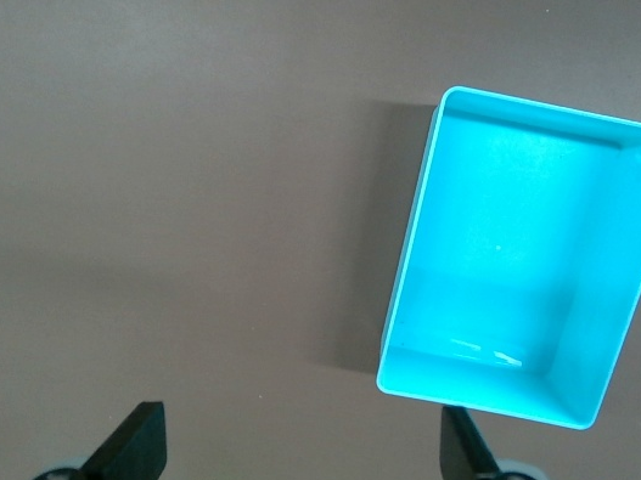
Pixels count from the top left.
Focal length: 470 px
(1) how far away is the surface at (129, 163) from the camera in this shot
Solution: 57.3 cm
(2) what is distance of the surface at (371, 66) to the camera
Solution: 52.8 cm
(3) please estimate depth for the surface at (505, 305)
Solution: 57.3 cm
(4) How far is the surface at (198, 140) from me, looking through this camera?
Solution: 56.1 cm
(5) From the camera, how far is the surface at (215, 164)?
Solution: 56.6 cm
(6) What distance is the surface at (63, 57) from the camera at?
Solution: 55.3 cm
